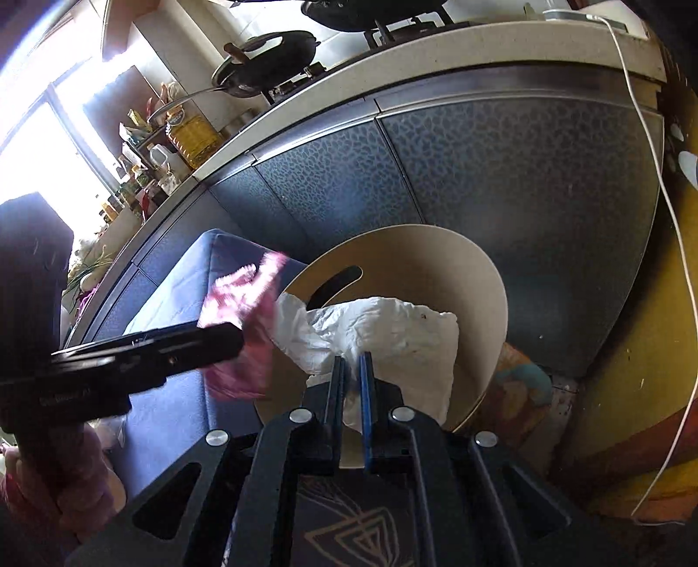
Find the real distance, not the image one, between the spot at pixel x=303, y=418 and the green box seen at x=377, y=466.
Green box not found
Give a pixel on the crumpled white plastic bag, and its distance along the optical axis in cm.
x=393, y=332, 11.9 cm
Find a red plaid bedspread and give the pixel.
Not visible
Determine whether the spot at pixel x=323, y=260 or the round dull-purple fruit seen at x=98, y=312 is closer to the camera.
No round dull-purple fruit in this image
